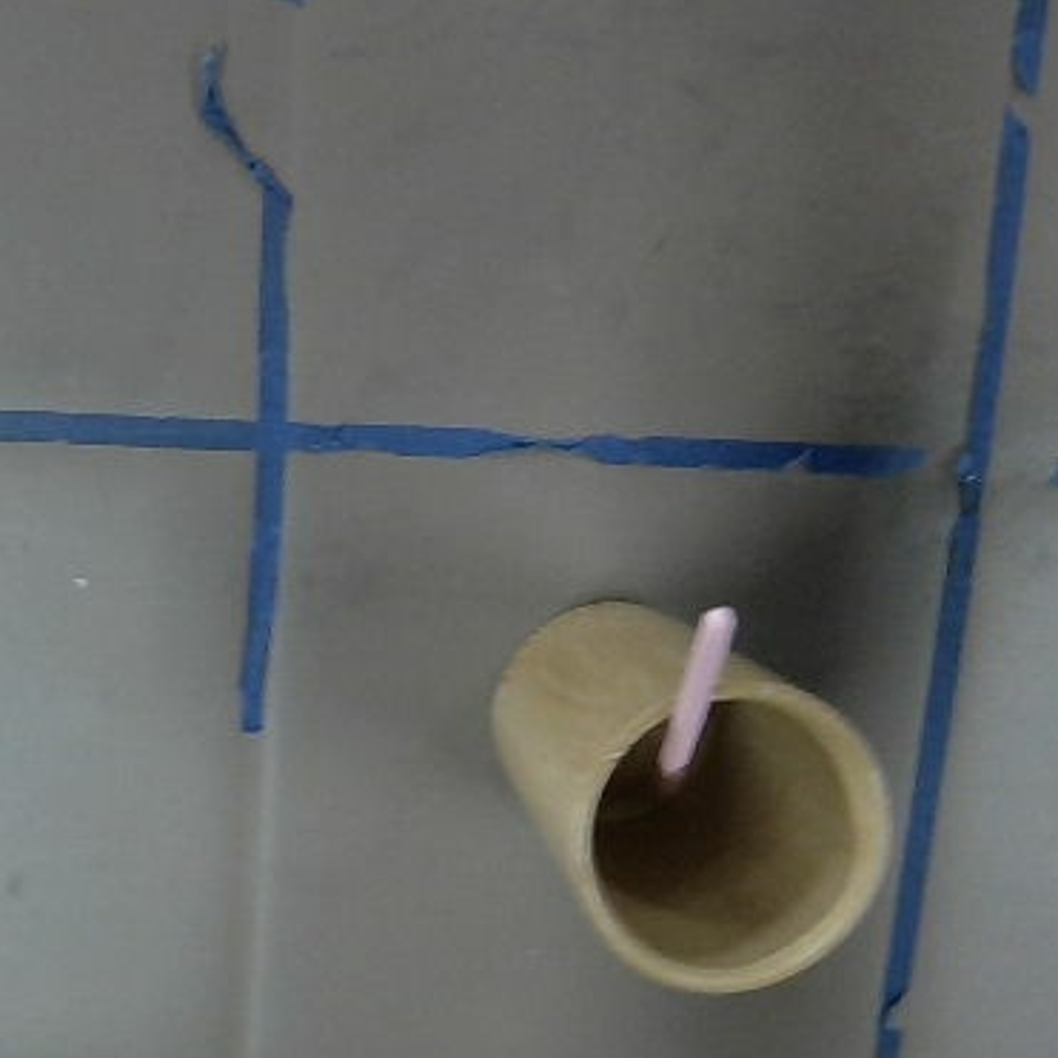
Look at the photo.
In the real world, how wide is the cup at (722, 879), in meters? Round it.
roughly 0.08 m

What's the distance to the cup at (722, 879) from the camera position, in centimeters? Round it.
roughly 40 cm

